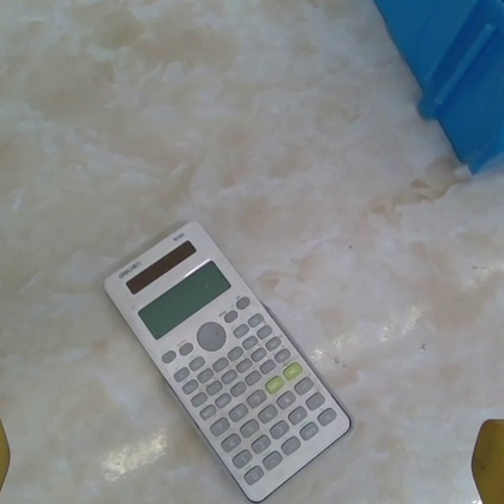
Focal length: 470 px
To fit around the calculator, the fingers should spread 0.077 meters.
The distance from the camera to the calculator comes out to 0.292 meters.
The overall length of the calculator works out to 0.168 meters.
